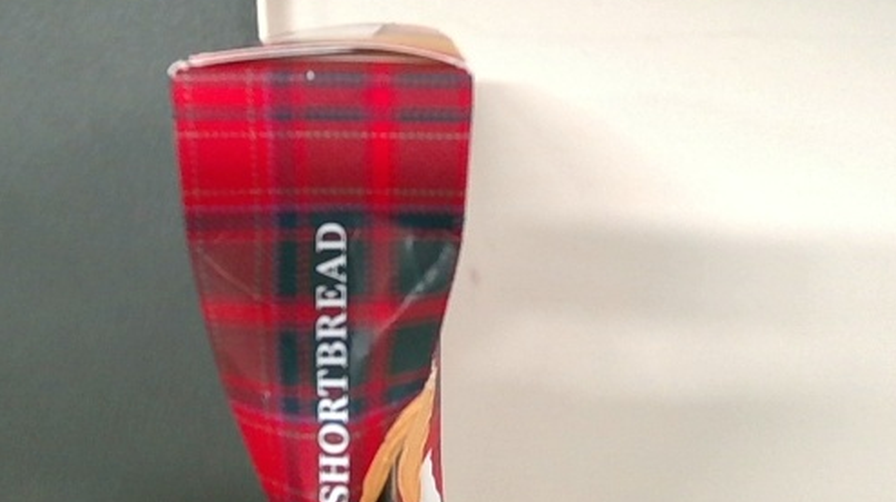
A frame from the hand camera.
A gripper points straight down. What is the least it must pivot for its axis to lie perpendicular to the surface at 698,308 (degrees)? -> 1
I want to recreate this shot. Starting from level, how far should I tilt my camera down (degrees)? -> 80
